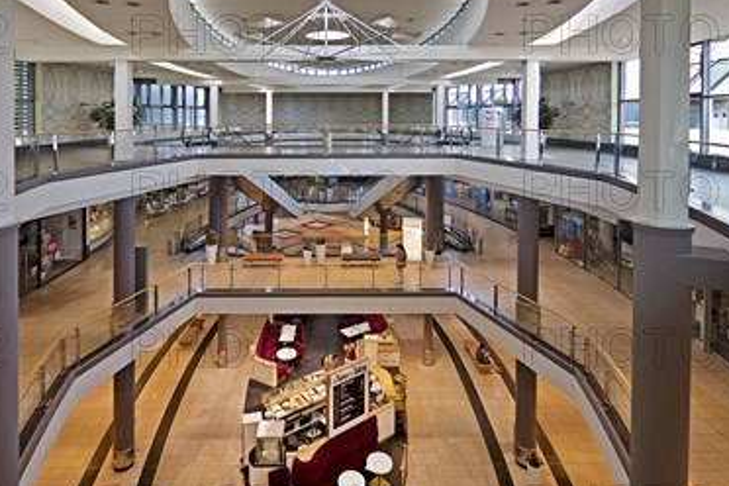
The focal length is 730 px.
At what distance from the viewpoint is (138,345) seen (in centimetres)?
1129

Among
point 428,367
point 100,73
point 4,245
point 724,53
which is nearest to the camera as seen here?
point 4,245

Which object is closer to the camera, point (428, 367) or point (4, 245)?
point (4, 245)

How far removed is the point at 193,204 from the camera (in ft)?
103

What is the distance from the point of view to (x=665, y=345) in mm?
6153

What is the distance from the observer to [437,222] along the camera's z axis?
749 inches

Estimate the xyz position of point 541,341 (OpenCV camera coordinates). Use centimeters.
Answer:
(254, 143, 1069)

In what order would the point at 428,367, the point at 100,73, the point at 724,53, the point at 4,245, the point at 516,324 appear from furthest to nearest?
the point at 100,73
the point at 428,367
the point at 724,53
the point at 516,324
the point at 4,245

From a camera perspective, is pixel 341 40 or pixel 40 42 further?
pixel 341 40

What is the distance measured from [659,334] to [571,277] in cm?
1358

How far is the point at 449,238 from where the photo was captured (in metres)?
23.0

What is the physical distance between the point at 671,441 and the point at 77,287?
15.1 metres

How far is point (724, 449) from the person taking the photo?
10178 millimetres

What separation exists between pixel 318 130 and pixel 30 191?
9704mm

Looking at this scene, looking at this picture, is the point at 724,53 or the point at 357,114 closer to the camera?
the point at 724,53

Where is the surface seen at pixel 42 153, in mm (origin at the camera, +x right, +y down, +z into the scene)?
(-3924, -1084, 8675)

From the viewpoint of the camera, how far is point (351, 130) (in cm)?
1680

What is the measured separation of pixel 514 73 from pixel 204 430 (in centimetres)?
1366

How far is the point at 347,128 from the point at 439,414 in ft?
22.4

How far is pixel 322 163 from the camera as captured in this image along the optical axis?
15501 mm

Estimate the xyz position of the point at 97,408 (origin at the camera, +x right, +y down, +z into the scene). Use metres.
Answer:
(-4.99, 3.08, 13.33)

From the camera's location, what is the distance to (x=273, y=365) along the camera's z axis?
15.4 meters

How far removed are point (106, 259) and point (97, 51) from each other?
371 inches
